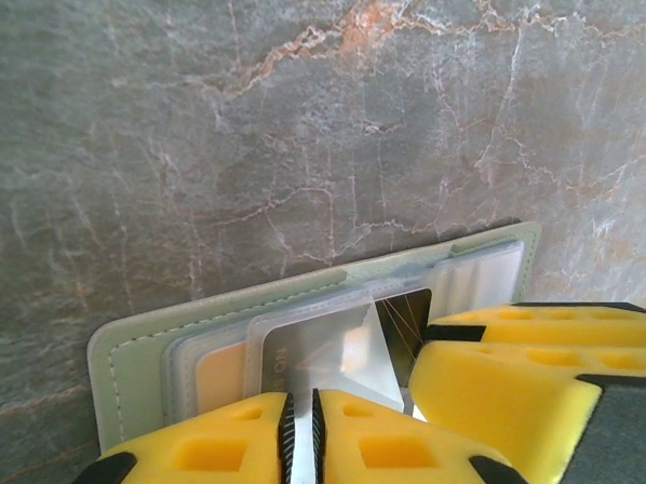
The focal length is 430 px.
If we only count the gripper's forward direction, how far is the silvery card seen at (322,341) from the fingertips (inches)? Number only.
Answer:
0.6
